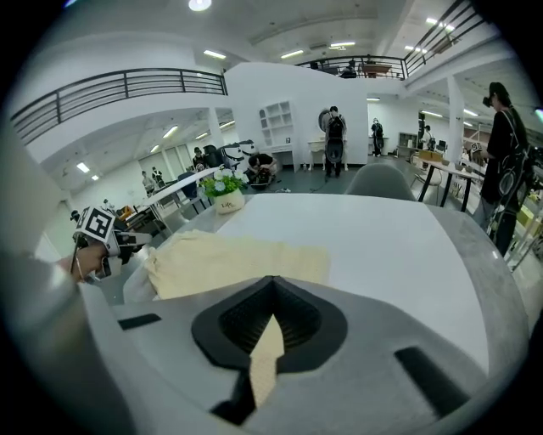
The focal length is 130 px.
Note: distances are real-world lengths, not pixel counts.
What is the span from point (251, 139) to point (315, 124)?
2.078m

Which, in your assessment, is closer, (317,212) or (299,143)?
(317,212)

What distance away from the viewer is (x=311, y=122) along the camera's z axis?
2.956 metres

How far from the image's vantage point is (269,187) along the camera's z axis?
2.782m

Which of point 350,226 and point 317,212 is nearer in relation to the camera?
point 350,226

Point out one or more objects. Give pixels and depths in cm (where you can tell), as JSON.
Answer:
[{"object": "cloth", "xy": [266, 361]}, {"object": "pants", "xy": [228, 260], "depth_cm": 29.6}]

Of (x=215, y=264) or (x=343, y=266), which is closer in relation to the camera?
(x=343, y=266)

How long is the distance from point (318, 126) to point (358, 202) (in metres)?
3.545

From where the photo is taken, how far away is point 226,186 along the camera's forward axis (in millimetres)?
448

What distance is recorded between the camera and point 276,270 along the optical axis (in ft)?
0.829

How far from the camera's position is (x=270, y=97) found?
2927 mm

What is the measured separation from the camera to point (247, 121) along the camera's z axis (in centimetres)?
361.6

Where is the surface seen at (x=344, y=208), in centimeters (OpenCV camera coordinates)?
(23.5, -1.8, 39.4)

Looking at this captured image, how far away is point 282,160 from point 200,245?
3.993m

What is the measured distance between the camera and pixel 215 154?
2.271m

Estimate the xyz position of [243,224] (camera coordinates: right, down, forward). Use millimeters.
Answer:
(-100, 36, 424)

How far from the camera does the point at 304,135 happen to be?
3224 mm

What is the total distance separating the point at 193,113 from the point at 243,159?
258.7 cm
